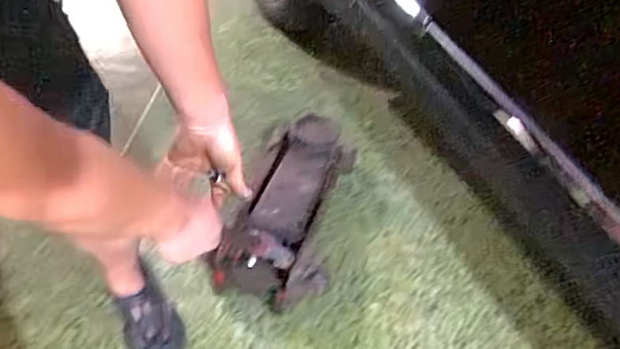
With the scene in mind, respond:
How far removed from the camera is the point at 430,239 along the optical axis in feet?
4.465

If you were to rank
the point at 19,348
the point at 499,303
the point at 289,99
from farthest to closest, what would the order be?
the point at 289,99 → the point at 499,303 → the point at 19,348

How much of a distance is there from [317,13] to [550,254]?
903 mm

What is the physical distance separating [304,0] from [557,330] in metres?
1.098

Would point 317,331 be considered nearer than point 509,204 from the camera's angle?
Yes

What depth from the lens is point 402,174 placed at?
4.932 feet

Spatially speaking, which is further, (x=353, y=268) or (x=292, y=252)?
(x=353, y=268)

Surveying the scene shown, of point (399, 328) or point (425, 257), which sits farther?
point (425, 257)

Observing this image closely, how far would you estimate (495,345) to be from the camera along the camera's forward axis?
1.141m

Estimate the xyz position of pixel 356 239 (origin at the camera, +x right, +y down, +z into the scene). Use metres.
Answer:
(0.113, 0.160, 1.338)

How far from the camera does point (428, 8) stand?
44.38 inches

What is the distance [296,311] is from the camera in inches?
46.96

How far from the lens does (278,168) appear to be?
131.9 cm

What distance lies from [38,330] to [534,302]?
1.046 metres

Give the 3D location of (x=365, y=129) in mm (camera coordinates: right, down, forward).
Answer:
(163, -133, 1599)

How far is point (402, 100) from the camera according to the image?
155.7cm

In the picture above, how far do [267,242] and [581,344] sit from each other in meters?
0.704

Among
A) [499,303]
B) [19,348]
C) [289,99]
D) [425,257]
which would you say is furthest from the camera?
[289,99]

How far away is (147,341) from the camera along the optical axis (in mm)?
1124

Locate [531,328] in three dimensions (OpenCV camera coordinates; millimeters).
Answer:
(471, 328, 1160)

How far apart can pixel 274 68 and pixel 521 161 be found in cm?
95.6

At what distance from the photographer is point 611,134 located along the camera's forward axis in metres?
0.771

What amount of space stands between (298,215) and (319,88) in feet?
2.019
